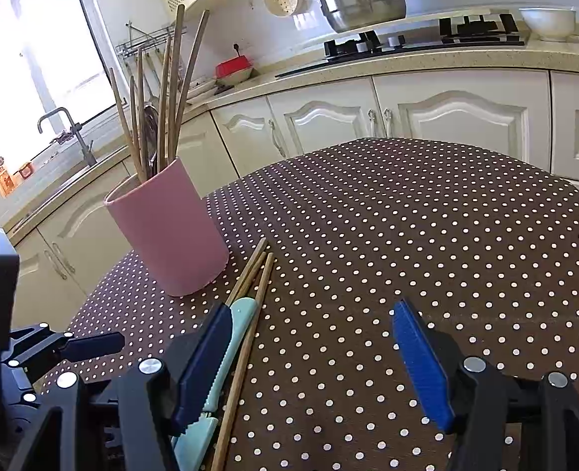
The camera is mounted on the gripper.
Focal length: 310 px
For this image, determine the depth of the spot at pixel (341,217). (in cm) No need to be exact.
27 cm.

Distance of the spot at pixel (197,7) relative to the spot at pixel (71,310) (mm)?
1537 mm.

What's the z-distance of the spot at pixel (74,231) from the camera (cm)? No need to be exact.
90 cm.

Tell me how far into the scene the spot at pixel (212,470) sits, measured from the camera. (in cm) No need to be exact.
12 cm.

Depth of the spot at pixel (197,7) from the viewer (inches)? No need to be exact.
48 in.

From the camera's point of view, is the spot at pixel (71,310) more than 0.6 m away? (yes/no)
Yes.

